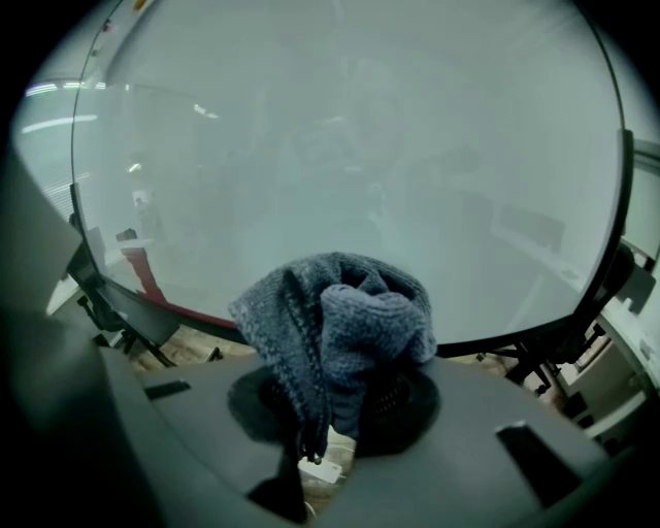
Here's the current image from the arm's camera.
depth of the surface at (189, 265)
Report lengths in meters.
=> Approx. 0.129 m
At what distance from the camera does the surface at (221, 350) appear, in meters?
=> Approx. 0.838 m
What is the direct line distance between the surface at (221, 350) and the surface at (189, 265), in meters?
=> Approx. 1.101 m
